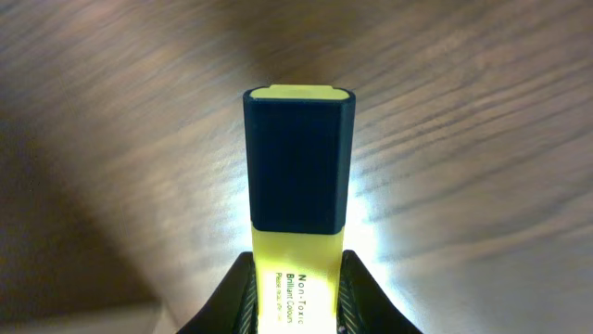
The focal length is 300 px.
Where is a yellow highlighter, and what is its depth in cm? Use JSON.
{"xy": [299, 116], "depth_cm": 6.5}
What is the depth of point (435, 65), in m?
0.123
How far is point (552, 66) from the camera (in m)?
0.121
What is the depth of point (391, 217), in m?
0.153
